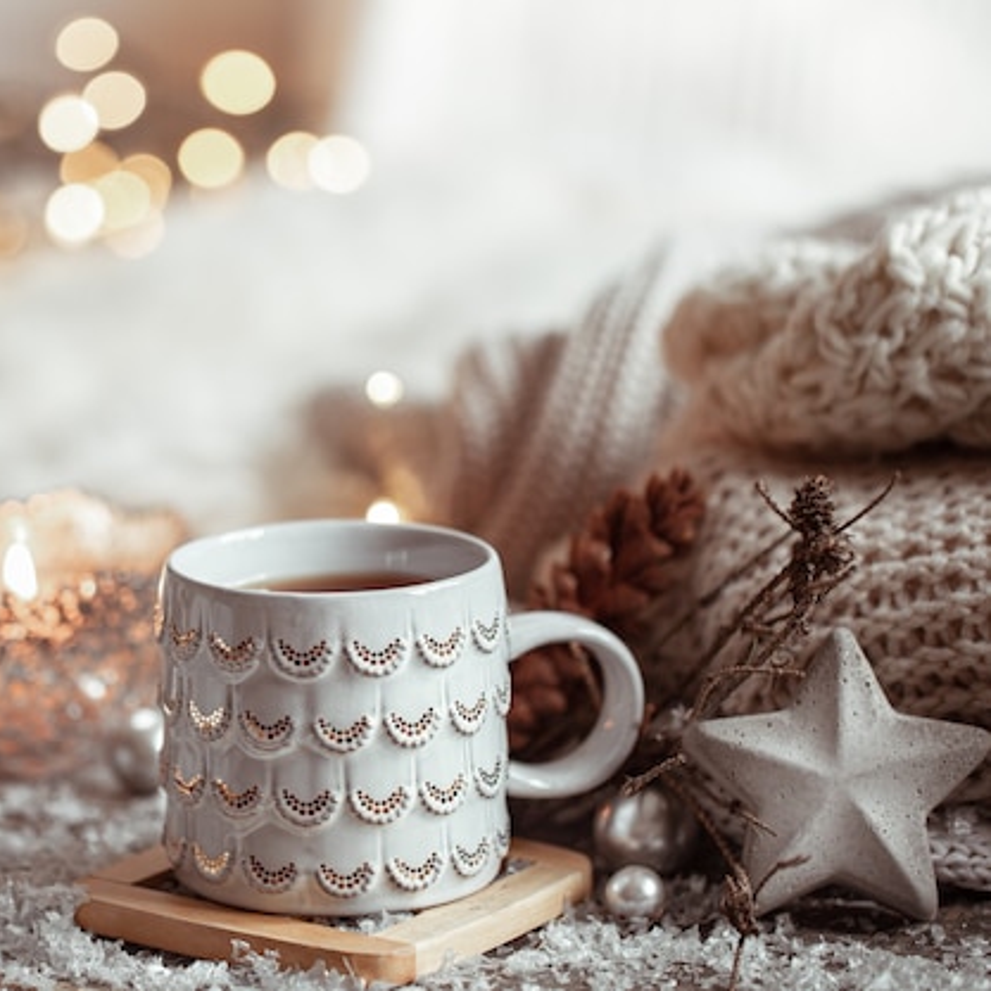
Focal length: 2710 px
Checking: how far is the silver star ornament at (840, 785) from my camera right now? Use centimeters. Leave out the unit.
66.7
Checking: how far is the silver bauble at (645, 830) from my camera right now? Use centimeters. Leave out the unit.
70.8
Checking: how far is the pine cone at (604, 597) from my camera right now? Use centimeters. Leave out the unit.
73.8
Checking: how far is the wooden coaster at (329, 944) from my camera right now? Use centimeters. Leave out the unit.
65.0
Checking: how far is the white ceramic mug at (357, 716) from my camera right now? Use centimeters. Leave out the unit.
65.4
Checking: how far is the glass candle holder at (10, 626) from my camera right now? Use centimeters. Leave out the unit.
80.6
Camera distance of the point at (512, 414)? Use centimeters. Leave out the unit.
87.3
